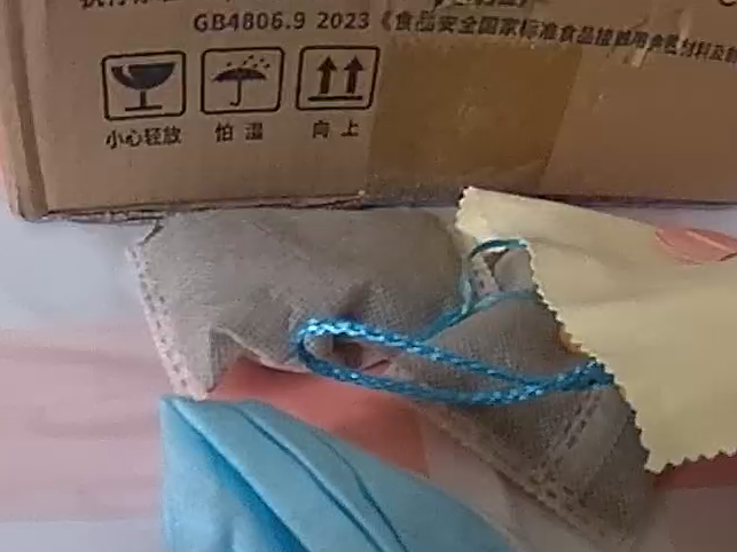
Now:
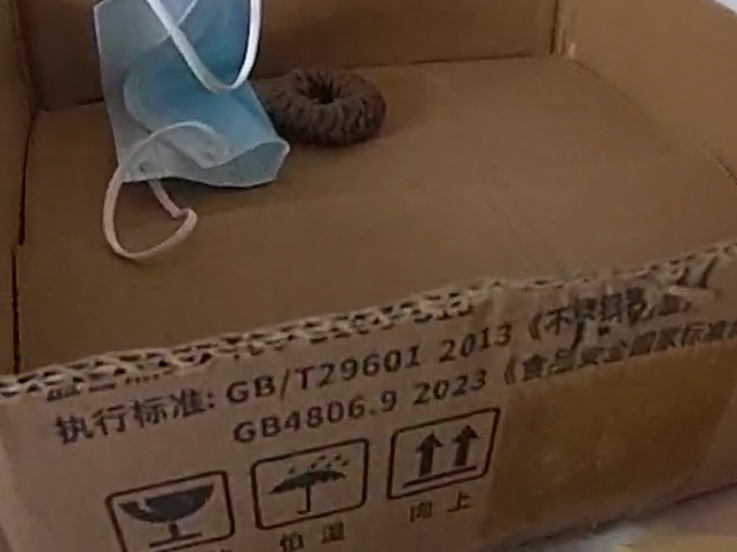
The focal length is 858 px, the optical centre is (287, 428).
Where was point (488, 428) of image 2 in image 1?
[371, 64]
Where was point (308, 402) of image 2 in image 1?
[245, 8]
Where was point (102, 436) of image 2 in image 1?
[109, 7]
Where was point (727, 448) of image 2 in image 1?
[573, 151]
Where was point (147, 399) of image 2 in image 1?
out of view
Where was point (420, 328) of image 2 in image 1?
out of view
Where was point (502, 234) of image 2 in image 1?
hidden
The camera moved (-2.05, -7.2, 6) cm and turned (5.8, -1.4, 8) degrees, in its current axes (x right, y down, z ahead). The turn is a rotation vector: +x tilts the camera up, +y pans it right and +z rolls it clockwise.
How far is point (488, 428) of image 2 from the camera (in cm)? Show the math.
In image 1: (371, 64)
Lens distortion: too large to triangulate
Estimated depth ~ 14.6 cm
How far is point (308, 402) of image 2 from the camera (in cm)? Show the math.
In image 1: (245, 8)
Lens distortion: too large to triangulate
Estimated depth ~ 12.9 cm
